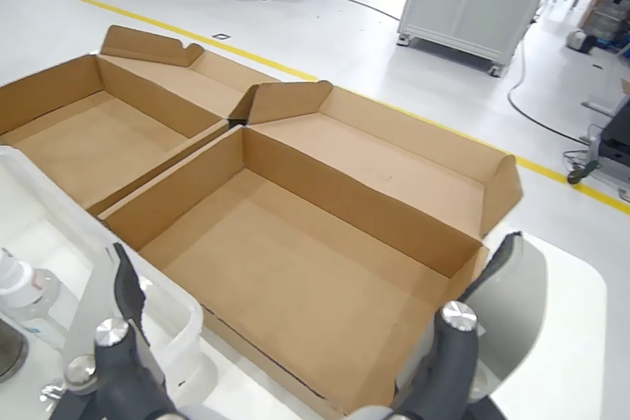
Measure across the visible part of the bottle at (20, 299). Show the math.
Real size ≈ 3.9 cm
Edge pixels: (9, 317), (41, 268)
Size in the image = √((41 − 9)² + (317 − 268)²) = 59 px
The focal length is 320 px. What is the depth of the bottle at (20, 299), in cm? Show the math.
Distance from the camera = focal length × real size / size in the image = 320 × 3.9 / 59 = 21.2 cm
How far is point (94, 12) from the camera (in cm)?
255.0
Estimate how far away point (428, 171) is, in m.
0.456
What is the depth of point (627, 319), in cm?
102.5
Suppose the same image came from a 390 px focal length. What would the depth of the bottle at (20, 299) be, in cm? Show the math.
Distance from the camera = focal length × real size / size in the image = 390 × 3.9 / 59 = 25.8 cm
